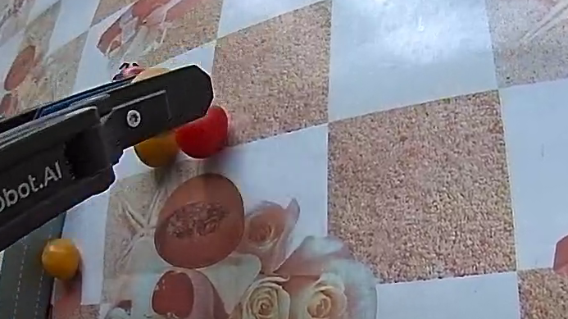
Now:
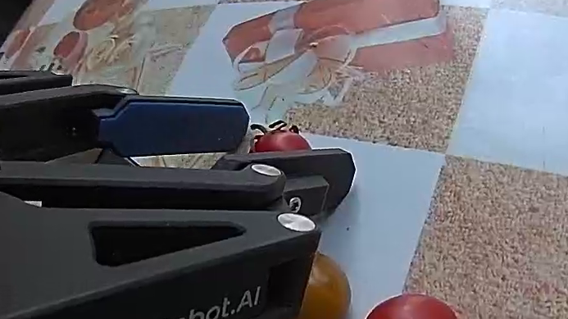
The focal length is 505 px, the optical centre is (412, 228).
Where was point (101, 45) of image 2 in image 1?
[27, 90]
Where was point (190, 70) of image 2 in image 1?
[83, 72]
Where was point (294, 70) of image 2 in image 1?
[137, 40]
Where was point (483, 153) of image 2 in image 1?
[235, 27]
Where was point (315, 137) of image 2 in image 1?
[153, 68]
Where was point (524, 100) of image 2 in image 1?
out of view
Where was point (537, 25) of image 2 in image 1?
out of view
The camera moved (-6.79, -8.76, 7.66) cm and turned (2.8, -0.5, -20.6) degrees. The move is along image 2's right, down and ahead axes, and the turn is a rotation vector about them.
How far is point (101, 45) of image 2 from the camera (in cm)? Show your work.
In image 1: (27, 90)
Lens distortion: too large to triangulate
Estimated depth: about 23.2 cm
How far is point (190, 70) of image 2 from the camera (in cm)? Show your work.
In image 1: (83, 72)
Lens distortion: too large to triangulate
Estimated depth: about 19.9 cm
